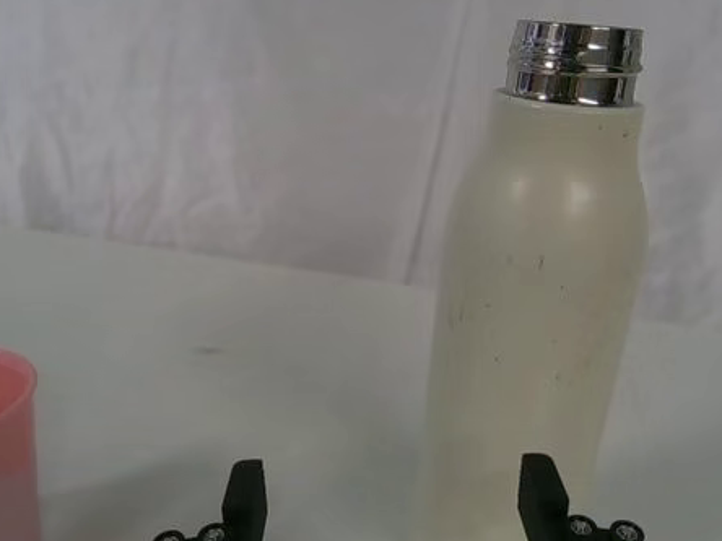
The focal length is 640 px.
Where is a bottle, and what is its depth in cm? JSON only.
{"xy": [548, 223], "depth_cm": 18.6}
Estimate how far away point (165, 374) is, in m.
0.416
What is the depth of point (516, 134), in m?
0.189
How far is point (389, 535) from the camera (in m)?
0.300
